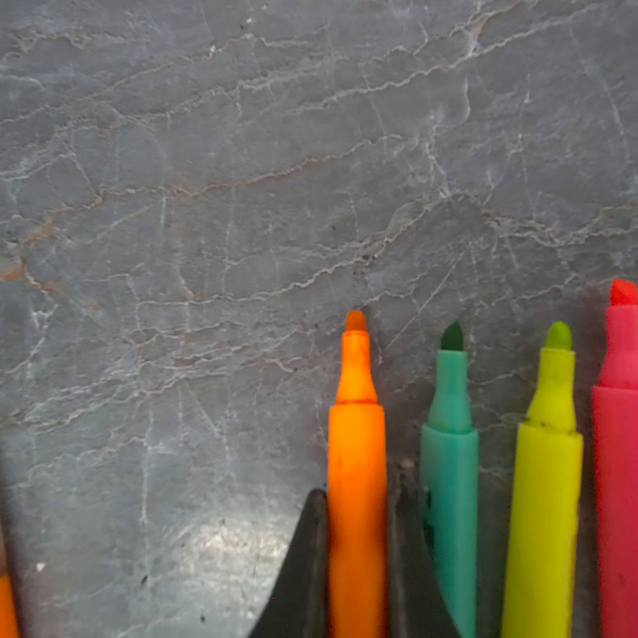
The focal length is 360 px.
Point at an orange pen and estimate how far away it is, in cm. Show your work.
Pixel: (358, 596)
Opposite edges: (327, 474), (385, 474)
Span in the image = 385 - 327 = 58 px
Physical span ~ 1.4 cm
Distance from the camera = focal length * physical span / span in the image = 360 * 1.4 / 58 = 8.7 cm
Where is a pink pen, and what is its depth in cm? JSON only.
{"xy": [631, 446], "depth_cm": 8.5}
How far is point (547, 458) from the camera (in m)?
0.088
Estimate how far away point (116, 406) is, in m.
0.119
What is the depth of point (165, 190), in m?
0.124
